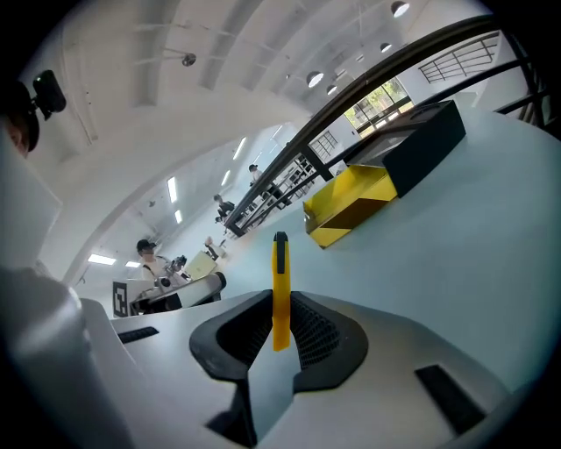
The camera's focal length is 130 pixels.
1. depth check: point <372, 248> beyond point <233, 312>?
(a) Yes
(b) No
(a) Yes
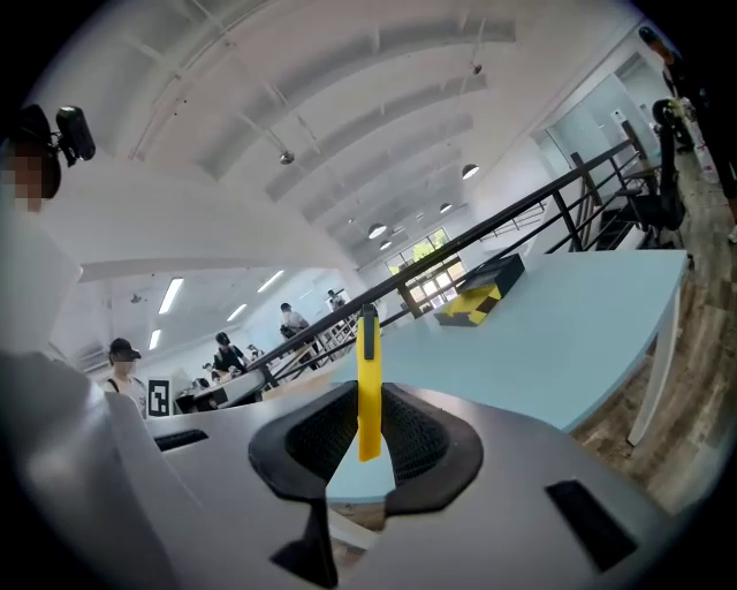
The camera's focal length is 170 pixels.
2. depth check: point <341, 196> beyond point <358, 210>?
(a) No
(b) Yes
(a) No
